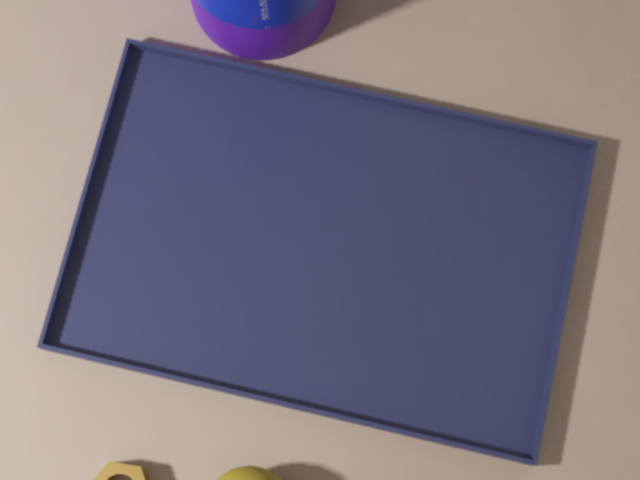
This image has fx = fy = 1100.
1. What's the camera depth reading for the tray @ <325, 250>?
Approximately 53.5 centimetres.
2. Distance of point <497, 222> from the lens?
Approximately 53.7 centimetres.
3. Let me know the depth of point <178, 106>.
Approximately 55.2 centimetres.
